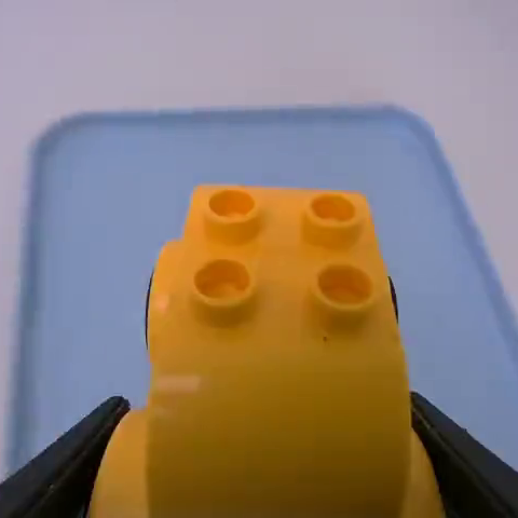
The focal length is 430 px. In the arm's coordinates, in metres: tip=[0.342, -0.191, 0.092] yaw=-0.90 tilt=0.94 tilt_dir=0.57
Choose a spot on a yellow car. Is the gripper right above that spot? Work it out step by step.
Yellow car: pixel (278, 345)
Spot straight below the gripper: (266, 419)
Error right in the picture ~ -0.003 m
Error up in the picture ~ 0.005 m
Picture right, in the arm's axes = (cos(yaw), sin(yaw)) = (cos(-0.90), sin(-0.90)) = (0.622, -0.783)
Picture up, in the arm's axes = (-sin(yaw), cos(yaw)) = (0.783, 0.622)
Move = error right * picture right + error up * picture up = -0.003 * (0.622, -0.783) + 0.005 * (0.783, 0.622) = (0.002, 0.005) m
Target = tip + move = (0.342, -0.191) + (0.002, 0.005) = (0.344, -0.186) m
Distance to move = sqrt(0.002**2 + 0.005**2) = 0.005 m
Lined up (within 0.02 m)? 0.005 < 0.02, so yes
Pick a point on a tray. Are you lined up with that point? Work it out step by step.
Tray: pixel (110, 216)
Spot straight below the gripper: (266, 419)
Error right in the picture ~ -0.079 m
Error up in the picture ~ 0.135 m
Picture right, in the arm's axes = (cos(yaw), sin(yaw)) = (cos(-0.90), sin(-0.90)) = (0.622, -0.783)
Picture up, in the arm's axes = (-sin(yaw), cos(yaw)) = (0.783, 0.622)
Move = error right * picture right + error up * picture up = -0.079 * (0.622, -0.783) + 0.135 * (0.783, 0.622) = (0.057, 0.146) m
Target = tip + move = (0.342, -0.191) + (0.057, 0.146) = (0.399, -0.045) m
Distance to move = sqrt(0.057**2 + 0.146**2) = 0.157 m
Lined up (within 0.02 m)? 0.157 >= 0.02, so no
